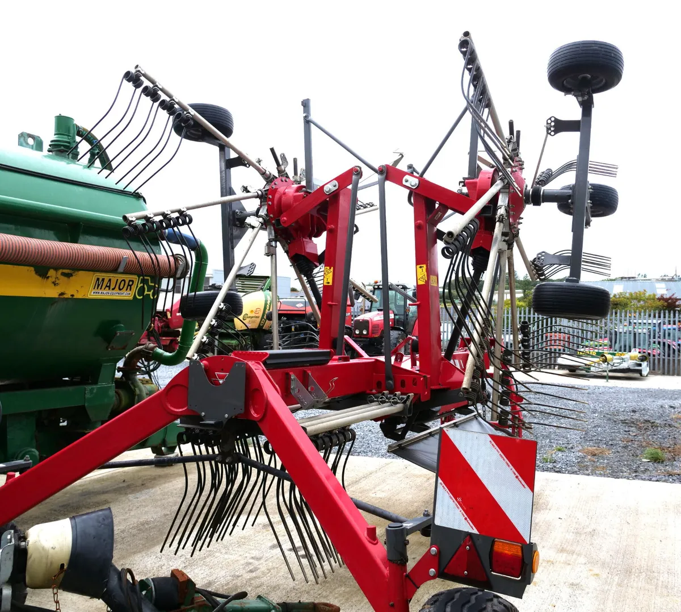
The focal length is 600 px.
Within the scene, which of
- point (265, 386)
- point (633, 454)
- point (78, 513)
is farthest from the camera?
point (633, 454)

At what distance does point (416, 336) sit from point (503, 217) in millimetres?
991

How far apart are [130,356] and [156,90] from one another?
1.68 metres

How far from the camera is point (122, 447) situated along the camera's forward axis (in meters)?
2.26

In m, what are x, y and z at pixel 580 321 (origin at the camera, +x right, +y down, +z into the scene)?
(1.25, 0.08, 3.12)

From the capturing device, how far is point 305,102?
371 cm

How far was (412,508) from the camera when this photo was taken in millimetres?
3844

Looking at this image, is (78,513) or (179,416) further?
(78,513)

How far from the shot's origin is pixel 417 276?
305cm

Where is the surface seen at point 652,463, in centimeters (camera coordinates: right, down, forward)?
(284, 143, 545)

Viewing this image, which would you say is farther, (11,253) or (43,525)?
(11,253)

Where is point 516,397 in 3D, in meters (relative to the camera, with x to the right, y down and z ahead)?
(1.06, 0.55, 3.60)

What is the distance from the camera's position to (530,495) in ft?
5.74

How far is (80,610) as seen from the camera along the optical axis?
2.53 m

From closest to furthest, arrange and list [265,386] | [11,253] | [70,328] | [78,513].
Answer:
1. [265,386]
2. [11,253]
3. [70,328]
4. [78,513]

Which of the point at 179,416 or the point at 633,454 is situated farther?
the point at 633,454

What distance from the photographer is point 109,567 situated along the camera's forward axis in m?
2.08

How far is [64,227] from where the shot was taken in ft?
10.1

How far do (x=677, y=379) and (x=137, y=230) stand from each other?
12.8m

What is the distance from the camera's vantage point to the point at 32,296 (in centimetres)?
288

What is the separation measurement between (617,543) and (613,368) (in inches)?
401

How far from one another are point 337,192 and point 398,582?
2032mm

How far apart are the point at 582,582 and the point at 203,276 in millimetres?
2691
